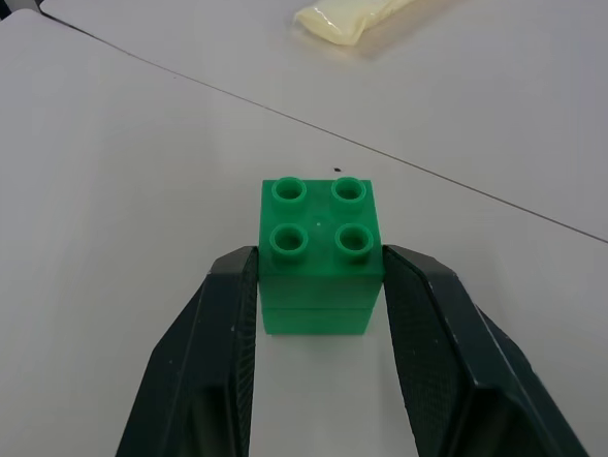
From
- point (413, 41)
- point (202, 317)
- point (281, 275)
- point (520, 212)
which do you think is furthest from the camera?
point (413, 41)

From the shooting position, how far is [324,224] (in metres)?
0.102

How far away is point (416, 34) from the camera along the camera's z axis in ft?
0.771

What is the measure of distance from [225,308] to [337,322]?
4.5 cm

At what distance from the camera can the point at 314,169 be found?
173 mm

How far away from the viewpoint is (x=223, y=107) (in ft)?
0.669

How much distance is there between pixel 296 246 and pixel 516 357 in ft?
0.174

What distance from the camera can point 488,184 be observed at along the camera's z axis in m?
0.165

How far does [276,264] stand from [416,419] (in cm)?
4.3

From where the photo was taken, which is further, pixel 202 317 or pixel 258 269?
pixel 258 269

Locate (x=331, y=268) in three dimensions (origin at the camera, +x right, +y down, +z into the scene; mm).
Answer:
(6, 9, 94)

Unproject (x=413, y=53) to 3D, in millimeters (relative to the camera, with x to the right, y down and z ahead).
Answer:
(61, -98, 225)

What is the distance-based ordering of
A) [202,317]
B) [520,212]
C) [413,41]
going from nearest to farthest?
[202,317], [520,212], [413,41]

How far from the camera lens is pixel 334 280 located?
3.72 inches

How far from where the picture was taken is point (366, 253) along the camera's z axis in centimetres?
9.4

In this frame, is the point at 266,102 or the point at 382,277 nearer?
the point at 382,277

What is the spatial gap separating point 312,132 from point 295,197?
8.5 centimetres

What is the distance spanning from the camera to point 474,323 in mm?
66

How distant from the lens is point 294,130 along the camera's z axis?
190mm

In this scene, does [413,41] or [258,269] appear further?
[413,41]

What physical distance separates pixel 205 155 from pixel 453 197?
0.107 m

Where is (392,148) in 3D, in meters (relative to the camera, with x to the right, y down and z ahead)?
(0.039, -0.035, 0.180)

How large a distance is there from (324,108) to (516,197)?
0.315ft
